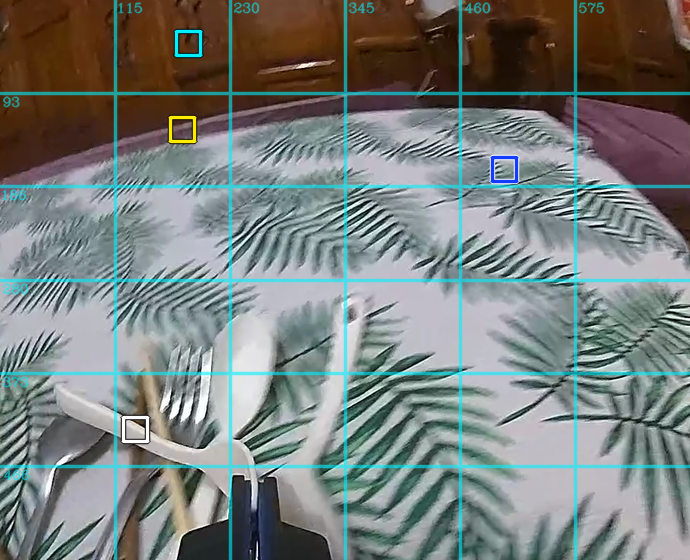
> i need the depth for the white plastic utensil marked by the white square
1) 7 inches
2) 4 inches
1)
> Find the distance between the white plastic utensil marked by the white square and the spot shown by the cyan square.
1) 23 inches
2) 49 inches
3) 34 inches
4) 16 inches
2)
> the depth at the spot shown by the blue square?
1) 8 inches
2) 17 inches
2)
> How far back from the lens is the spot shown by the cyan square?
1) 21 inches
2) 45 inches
2)
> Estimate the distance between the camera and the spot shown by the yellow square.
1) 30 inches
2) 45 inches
2)
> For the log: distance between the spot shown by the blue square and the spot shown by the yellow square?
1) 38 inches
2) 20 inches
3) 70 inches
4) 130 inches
1)
